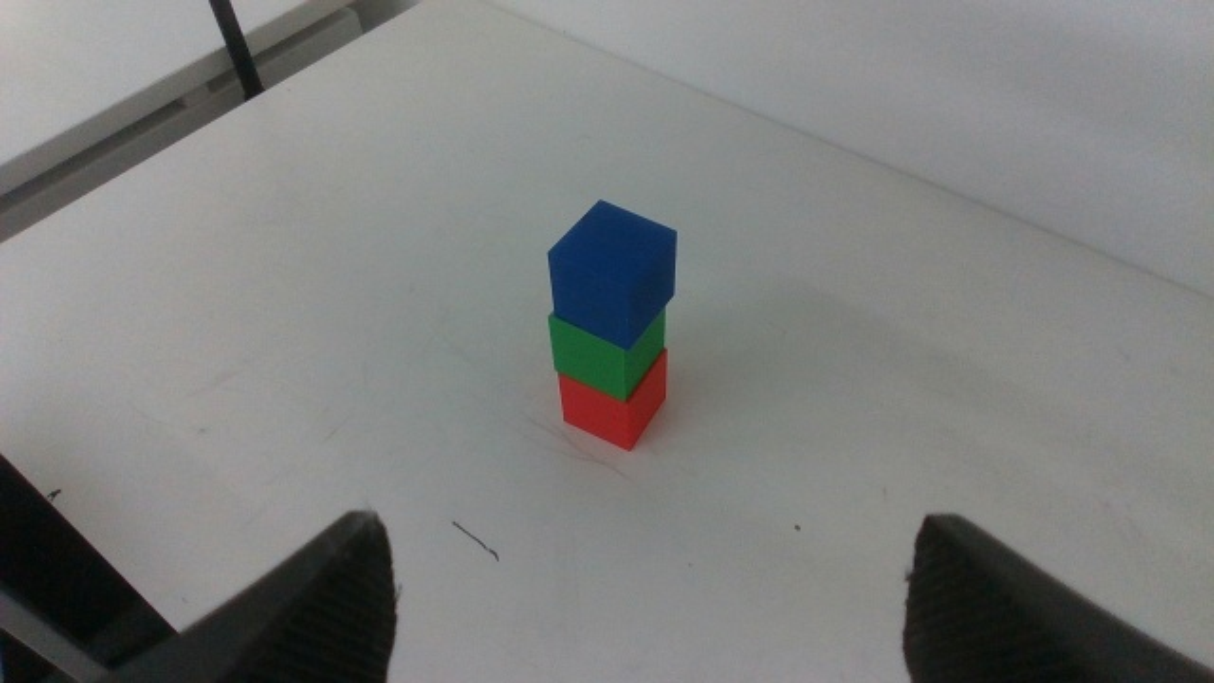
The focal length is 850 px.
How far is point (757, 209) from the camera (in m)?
0.700
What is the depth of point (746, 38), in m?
0.741
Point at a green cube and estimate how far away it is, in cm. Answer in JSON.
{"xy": [604, 367], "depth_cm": 49.0}
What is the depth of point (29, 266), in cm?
66.9
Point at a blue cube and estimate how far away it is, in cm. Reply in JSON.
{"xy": [613, 255], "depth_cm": 45.1}
